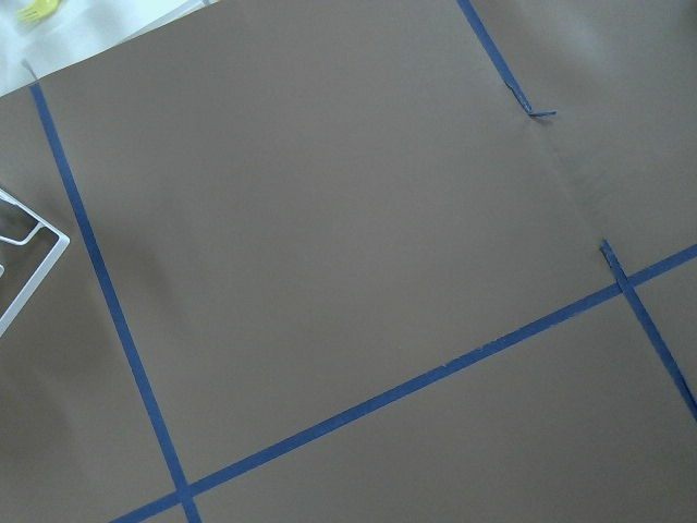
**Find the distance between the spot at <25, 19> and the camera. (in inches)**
Estimated at 22.7in.

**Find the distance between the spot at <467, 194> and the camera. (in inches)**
Estimated at 17.3in.

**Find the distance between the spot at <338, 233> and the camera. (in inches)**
Estimated at 17.2in.

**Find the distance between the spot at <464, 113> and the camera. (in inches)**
Estimated at 17.8in.

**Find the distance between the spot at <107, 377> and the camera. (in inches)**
Estimated at 16.6in.

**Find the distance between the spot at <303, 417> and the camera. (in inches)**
Estimated at 16.2in.

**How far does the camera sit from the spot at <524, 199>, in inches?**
It's about 17.2in away.

